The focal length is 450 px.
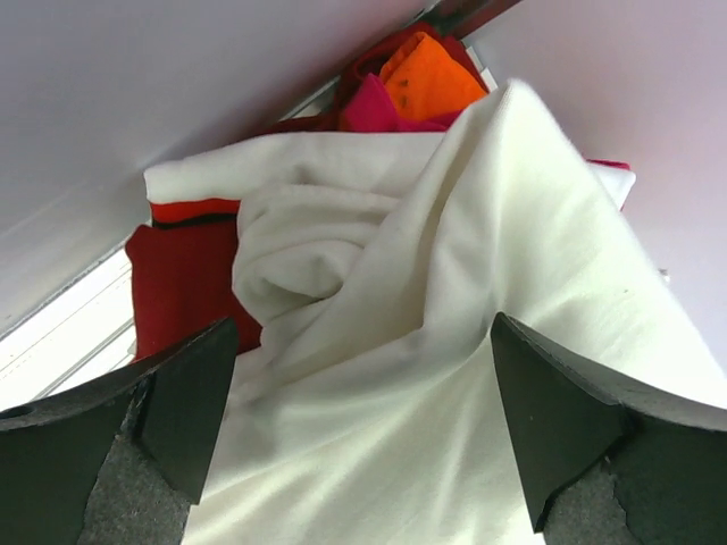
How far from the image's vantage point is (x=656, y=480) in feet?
0.216

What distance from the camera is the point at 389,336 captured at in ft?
0.493

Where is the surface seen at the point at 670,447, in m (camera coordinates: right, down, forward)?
(0.043, 0.025, 0.062)

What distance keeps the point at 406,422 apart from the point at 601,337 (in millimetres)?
72

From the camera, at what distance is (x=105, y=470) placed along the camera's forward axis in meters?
0.076

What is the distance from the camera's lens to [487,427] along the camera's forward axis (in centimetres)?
15.0

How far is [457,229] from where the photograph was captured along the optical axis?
0.141 metres

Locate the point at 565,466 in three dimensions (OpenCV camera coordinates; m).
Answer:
(0.043, 0.042, 0.097)

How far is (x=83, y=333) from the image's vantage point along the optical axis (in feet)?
0.813

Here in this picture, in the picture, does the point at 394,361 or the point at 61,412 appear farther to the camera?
the point at 394,361

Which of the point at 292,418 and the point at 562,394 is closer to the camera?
the point at 562,394

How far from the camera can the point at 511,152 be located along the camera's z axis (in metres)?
0.145

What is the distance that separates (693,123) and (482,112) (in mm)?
191

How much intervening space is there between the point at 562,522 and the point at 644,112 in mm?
269

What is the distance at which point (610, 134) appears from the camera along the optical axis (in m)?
0.306

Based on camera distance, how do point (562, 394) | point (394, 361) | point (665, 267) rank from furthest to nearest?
point (665, 267)
point (394, 361)
point (562, 394)

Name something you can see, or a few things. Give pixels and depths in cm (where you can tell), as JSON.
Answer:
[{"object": "dark red shirt", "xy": [183, 285]}, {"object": "rumpled cream shirt", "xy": [454, 285], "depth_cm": 13.8}]
